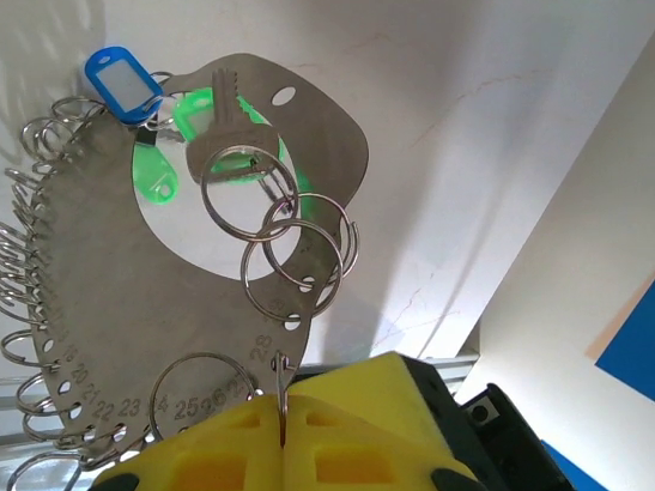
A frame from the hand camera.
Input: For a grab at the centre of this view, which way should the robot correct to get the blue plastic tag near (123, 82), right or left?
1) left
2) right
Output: 1
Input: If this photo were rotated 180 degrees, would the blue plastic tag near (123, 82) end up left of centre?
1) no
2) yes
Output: 1
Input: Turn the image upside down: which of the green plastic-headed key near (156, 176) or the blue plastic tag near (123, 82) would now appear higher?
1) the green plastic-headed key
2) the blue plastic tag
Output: 1
